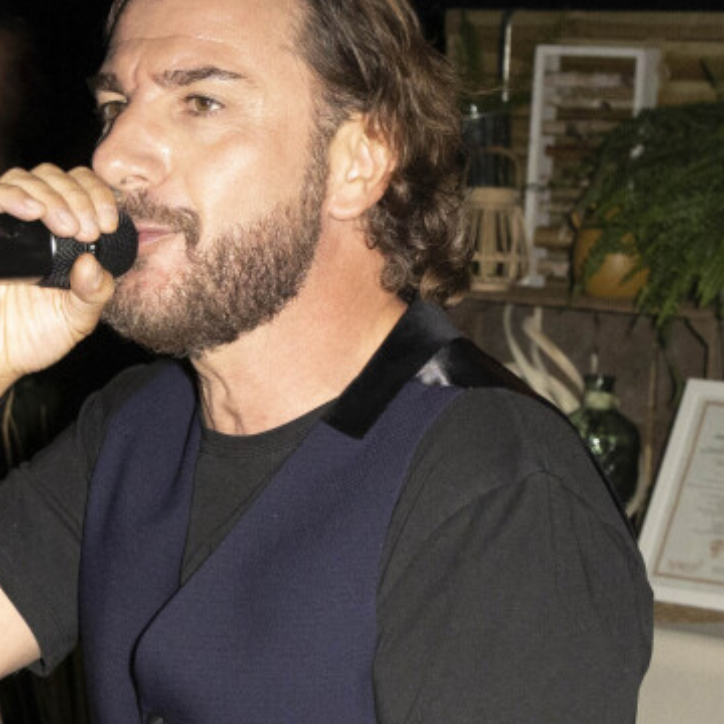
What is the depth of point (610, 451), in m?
2.49
